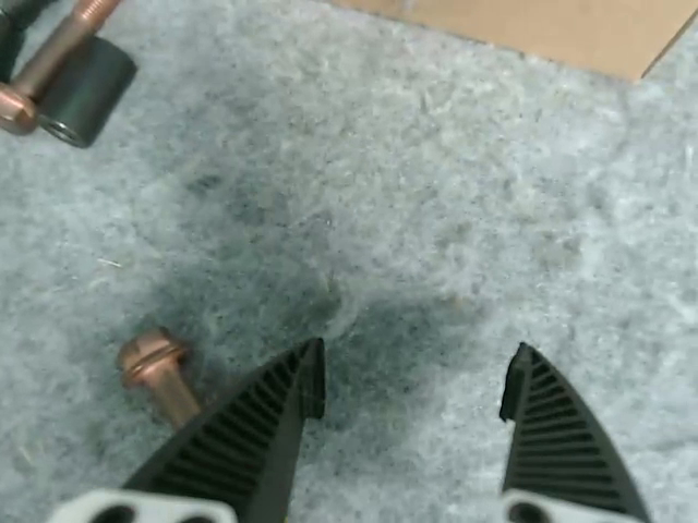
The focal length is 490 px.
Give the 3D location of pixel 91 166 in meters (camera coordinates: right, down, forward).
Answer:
(-0.091, -0.032, 0.166)

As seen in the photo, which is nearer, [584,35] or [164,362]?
[164,362]

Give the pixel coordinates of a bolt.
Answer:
(49, 65)

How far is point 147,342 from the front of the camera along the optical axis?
13.5 cm

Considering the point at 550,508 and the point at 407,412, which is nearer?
the point at 550,508

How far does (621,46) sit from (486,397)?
125 millimetres

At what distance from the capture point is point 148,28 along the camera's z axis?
0.599 feet

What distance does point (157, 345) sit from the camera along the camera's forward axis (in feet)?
0.44

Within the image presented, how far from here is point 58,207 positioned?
16.1 centimetres

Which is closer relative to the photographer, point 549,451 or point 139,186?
point 549,451

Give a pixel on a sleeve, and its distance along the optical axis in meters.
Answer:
[88, 92], 0.160 meters

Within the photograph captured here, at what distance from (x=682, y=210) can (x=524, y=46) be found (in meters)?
0.08

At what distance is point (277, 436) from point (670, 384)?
0.397ft

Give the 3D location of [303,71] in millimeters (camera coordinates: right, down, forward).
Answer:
(-21, -69, 178)

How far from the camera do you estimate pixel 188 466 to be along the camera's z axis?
0.267ft

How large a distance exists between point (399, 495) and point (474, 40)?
157mm

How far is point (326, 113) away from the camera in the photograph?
0.567ft

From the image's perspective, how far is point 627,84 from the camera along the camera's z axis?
178mm

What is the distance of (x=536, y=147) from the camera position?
0.557ft
